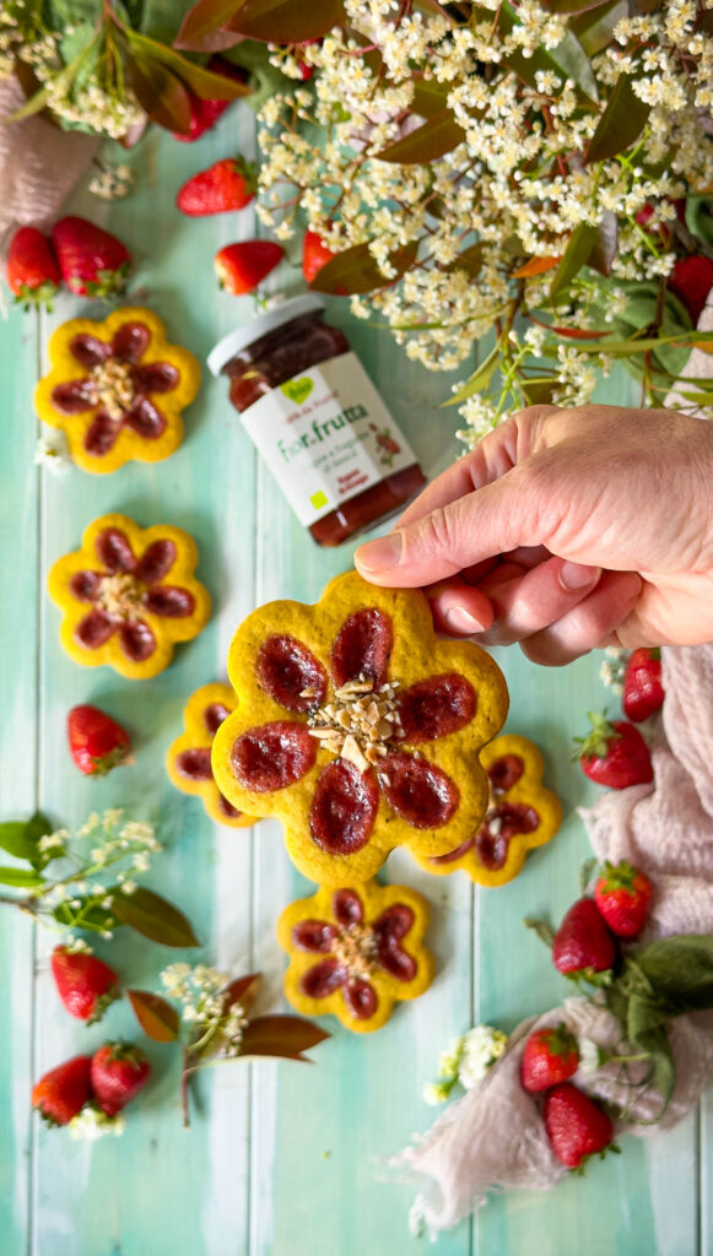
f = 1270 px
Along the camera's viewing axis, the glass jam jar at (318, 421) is 475 mm out.
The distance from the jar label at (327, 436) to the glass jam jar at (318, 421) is 7 mm.
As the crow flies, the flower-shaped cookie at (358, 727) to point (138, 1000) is 205 mm.
